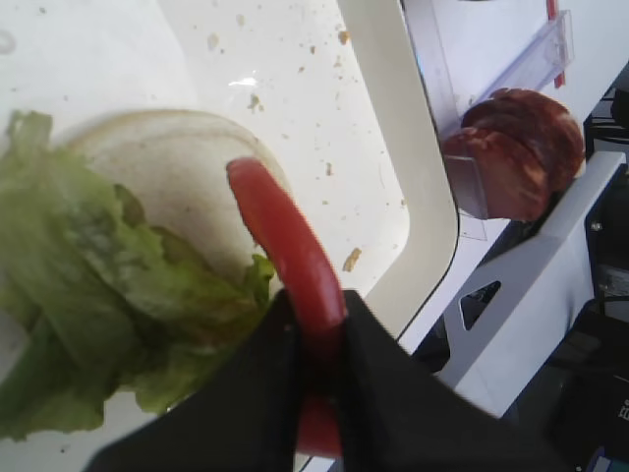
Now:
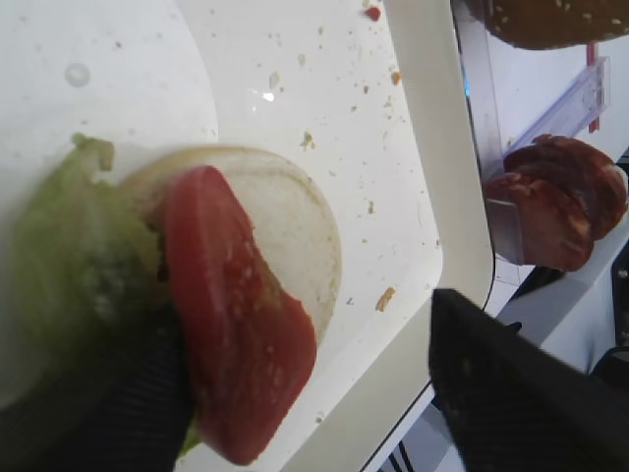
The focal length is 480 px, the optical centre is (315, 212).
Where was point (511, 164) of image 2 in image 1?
[469, 120]
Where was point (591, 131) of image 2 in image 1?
[557, 86]
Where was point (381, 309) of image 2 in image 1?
[349, 269]
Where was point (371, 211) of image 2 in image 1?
[329, 173]
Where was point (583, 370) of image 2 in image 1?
[564, 323]
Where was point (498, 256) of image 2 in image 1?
[462, 211]
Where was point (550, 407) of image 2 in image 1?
on the gripper
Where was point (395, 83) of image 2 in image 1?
[343, 42]
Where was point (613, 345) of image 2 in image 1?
[592, 297]
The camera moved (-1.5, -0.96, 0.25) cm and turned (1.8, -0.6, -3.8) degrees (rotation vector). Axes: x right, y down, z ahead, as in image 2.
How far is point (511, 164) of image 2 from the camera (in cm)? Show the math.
In image 1: (469, 120)
Lens distortion: small
Corrected for the turn = (469, 120) rotated by (-1.8, 0.6, 3.8) degrees = (479, 146)
Parallax in x = 479 - 511 = -32 px
Pixels from centre = 479 - 315 = 164 px
Depth = (focal length * move right - pixels from centre * move ahead) / parallax = (480 * (-1.5) - 164 * 0.25) / (-32) = (-720 - 41) / (-32) = -761 / (-32) = 23.8 cm
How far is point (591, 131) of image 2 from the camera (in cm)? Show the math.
In image 1: (557, 86)
Lens distortion: small
Corrected for the turn = (557, 86) rotated by (-1.8, 0.6, 3.8) degrees = (569, 118)
Parallax in x = 569 - 591 = -22 px
Pixels from centre = 569 - 315 = 254 px
Depth = (focal length * move right - pixels from centre * move ahead) / parallax = (480 * (-1.5) - 254 * 0.25) / (-22) = (-720 - 63.5) / (-22) = -783.5 / (-22) = 35.6 cm
